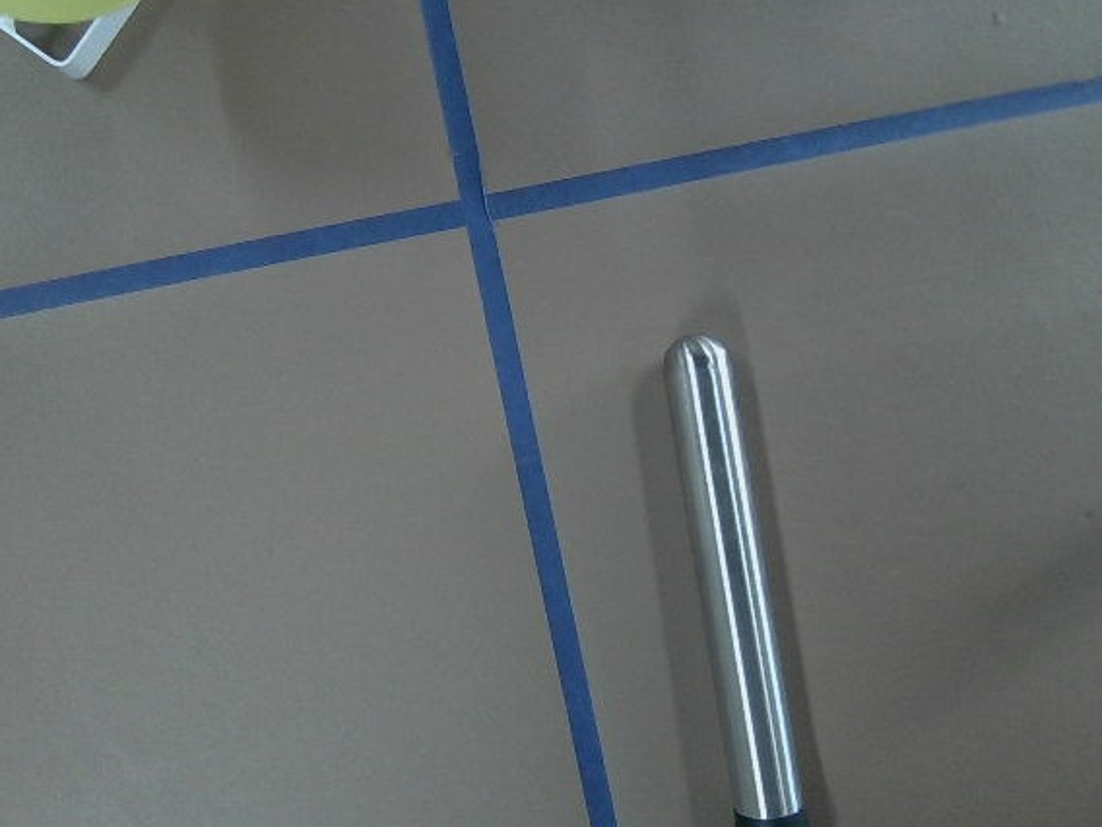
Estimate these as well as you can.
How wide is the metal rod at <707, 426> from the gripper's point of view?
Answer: 2.3 centimetres.
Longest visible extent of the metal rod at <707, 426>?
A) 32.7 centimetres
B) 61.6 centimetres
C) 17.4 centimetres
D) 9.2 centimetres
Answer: C
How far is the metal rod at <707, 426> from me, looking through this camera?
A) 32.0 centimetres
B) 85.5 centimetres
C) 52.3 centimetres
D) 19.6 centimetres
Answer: A
